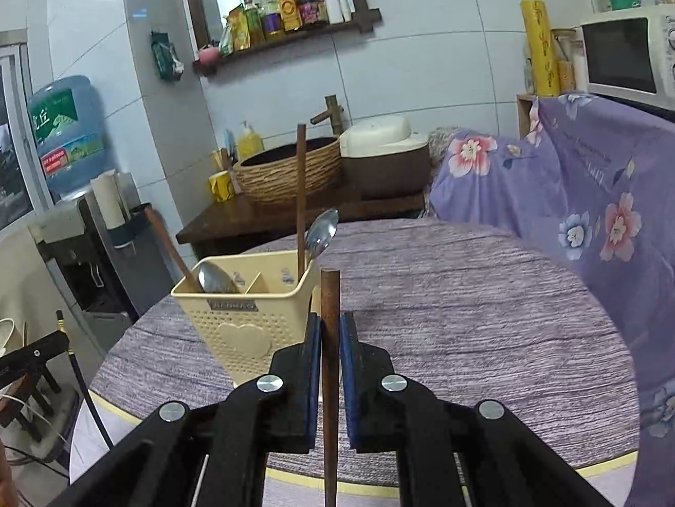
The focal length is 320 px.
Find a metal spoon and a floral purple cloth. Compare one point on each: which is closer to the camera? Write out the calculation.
Metal spoon: at (318, 238), depth ≈ 27.7 cm
Floral purple cloth: at (555, 193), depth ≈ 71.3 cm
Compare the depths: 27.7 < 71.3
Closer to the camera: metal spoon
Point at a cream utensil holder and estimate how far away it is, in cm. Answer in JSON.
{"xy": [244, 328], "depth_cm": 27.4}
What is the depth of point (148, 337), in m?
0.474
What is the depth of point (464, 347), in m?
0.326
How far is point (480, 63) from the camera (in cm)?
97.0
